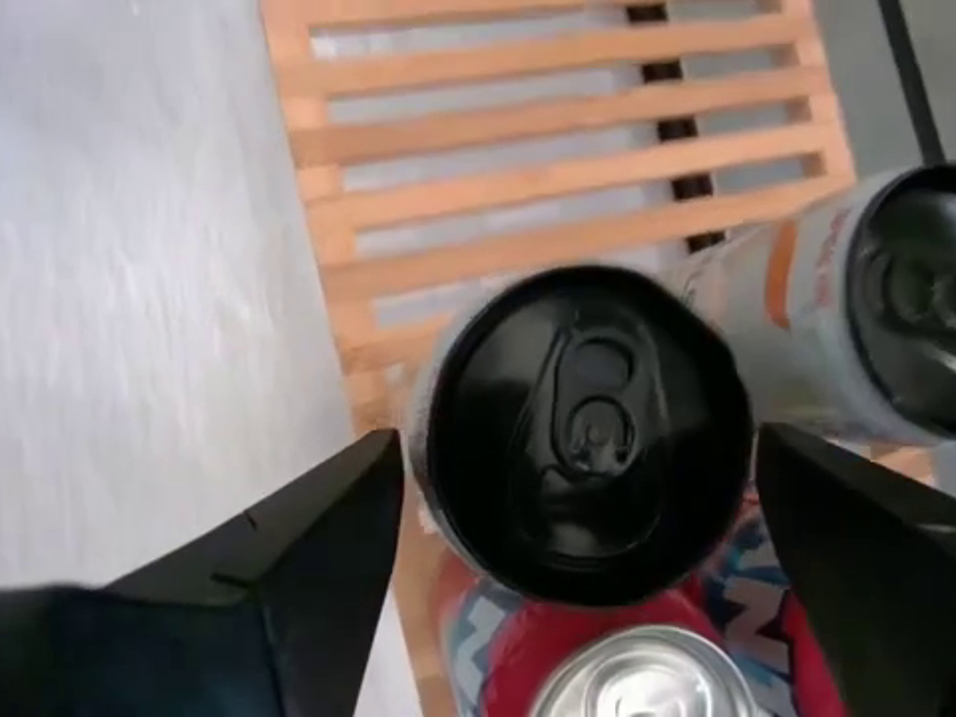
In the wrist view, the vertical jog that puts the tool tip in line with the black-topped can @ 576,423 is 9mm up.
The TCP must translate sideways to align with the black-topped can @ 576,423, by 1mm left.
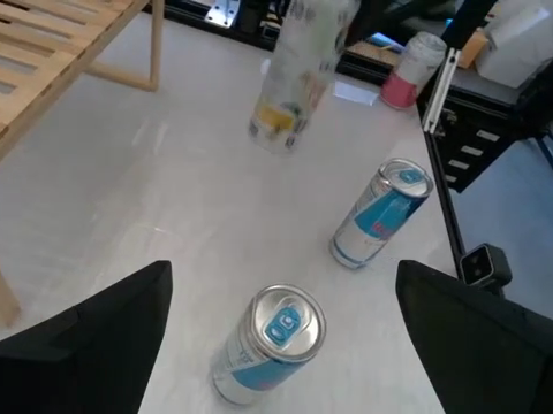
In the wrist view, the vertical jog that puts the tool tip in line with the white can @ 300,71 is 60mm up.
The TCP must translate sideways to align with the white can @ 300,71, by 48mm right.
